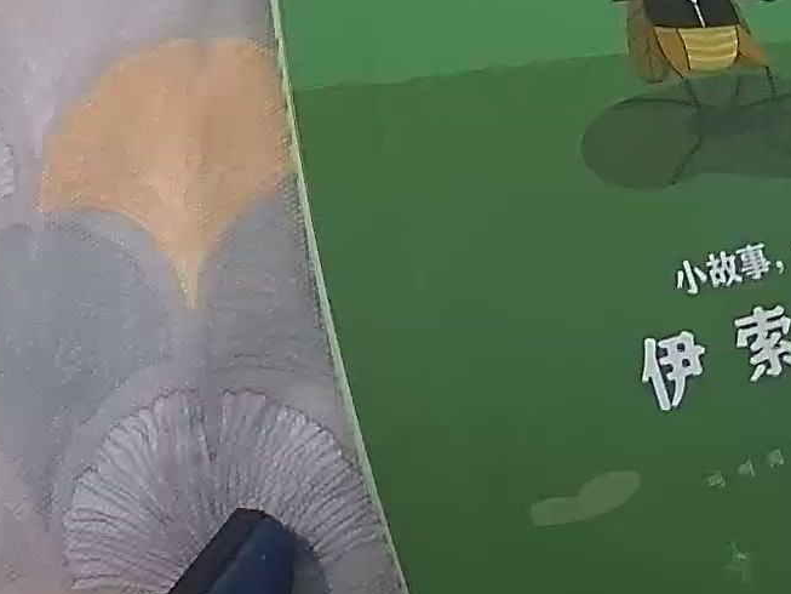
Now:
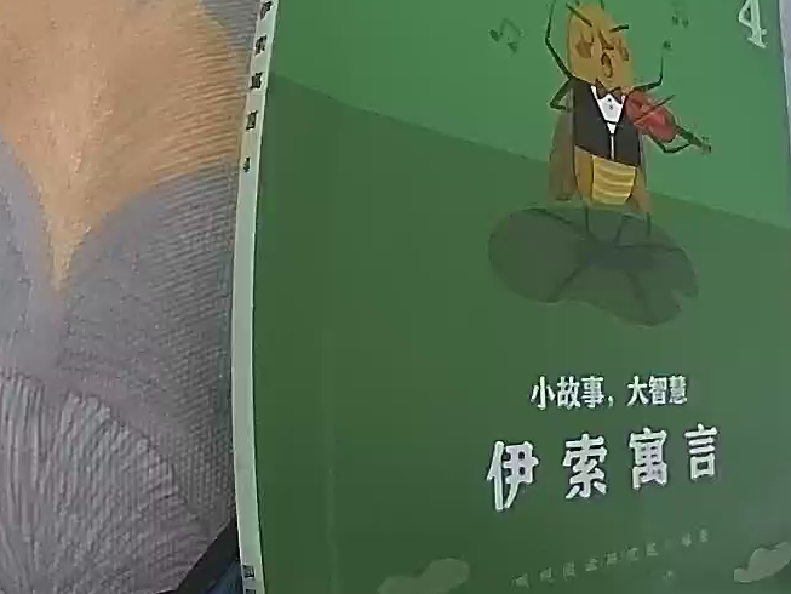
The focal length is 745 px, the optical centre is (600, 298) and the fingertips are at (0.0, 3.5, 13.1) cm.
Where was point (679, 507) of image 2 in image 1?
out of view
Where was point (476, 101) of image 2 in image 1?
[523, 15]
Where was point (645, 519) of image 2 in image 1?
out of view
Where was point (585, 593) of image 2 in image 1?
out of view
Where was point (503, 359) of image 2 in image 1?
[630, 256]
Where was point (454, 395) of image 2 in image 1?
[583, 307]
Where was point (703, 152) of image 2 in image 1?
out of view
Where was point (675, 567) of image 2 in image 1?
out of view
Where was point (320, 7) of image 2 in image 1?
[327, 18]
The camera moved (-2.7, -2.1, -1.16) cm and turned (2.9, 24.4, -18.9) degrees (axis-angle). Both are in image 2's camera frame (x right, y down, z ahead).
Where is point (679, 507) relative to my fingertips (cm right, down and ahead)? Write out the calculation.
In image 1: out of view, so can't triangulate
Depth by eye ≈ 16.8 cm
Right of the camera ≈ 1.8 cm
Down from the camera ≈ 4.9 cm
Offset = (right, down, depth) - fingertips = (1.8, 4.9, 16.8) - (0.0, 3.5, 13.1) = (1.8, 1.4, 3.7) cm
Between the fingers? no
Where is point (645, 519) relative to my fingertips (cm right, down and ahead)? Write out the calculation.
In image 1: out of view, so can't triangulate
Depth by eye ≈ 16.0 cm
Right of the camera ≈ 1.0 cm
Down from the camera ≈ 4.9 cm
Offset = (right, down, depth) - fingertips = (1.0, 4.9, 16.0) - (0.0, 3.5, 13.1) = (1.0, 1.4, 2.9) cm
Between the fingers? no
